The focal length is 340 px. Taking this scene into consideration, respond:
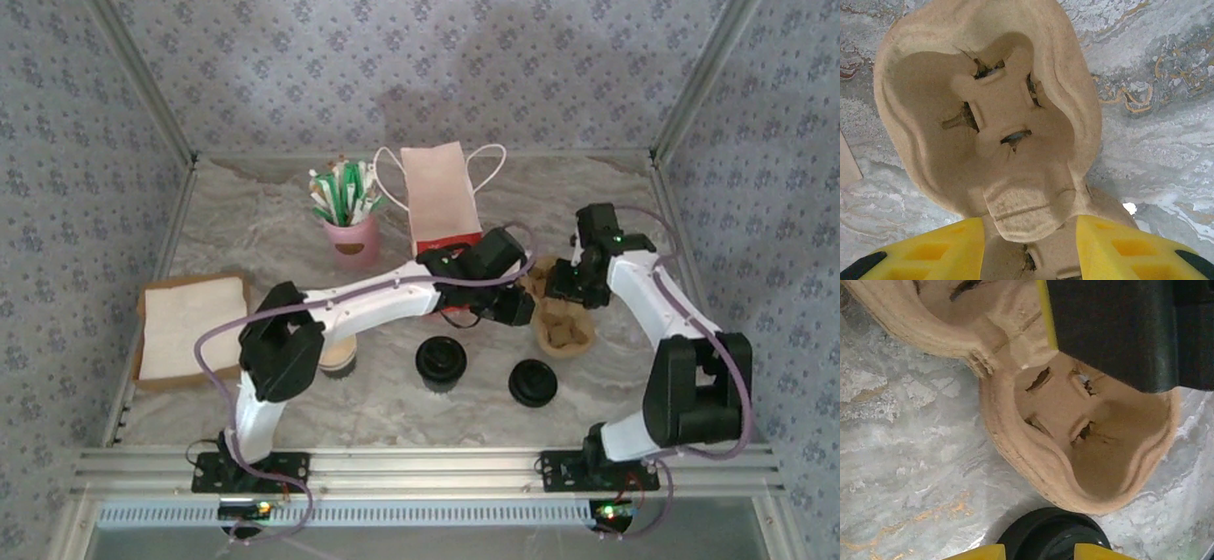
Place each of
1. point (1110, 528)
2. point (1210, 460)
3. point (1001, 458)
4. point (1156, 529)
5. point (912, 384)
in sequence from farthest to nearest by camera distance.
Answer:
point (1210, 460) → point (1156, 529) → point (1110, 528) → point (1001, 458) → point (912, 384)

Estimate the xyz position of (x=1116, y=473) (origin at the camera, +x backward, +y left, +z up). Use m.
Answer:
(-0.186, -0.049, -0.029)

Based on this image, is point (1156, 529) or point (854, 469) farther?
point (1156, 529)

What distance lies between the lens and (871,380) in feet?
0.602

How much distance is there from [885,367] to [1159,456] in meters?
0.159

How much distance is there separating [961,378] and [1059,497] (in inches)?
3.67

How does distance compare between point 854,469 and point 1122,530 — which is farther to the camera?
point 1122,530

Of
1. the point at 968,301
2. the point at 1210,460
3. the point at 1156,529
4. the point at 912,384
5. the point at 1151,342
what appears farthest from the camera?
the point at 1210,460

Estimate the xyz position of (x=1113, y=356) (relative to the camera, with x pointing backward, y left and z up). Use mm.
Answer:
(-89, -22, 16)

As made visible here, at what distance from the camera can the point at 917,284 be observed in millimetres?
176

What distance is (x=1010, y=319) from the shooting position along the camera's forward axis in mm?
153

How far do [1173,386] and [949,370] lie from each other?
14.6 cm

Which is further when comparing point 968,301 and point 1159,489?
point 1159,489

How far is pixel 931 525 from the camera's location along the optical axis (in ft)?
0.636

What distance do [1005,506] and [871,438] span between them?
0.089 metres

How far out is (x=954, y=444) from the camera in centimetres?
20.3

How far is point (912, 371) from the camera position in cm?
19.3

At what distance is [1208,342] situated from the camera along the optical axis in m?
0.074

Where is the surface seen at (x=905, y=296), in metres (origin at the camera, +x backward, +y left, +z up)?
(-0.133, 0.046, 0.047)

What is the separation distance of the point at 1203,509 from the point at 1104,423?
16.6 centimetres

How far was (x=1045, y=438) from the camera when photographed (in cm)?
16.1

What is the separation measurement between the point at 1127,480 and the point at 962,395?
0.350 feet

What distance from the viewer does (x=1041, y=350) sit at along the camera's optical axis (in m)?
0.162
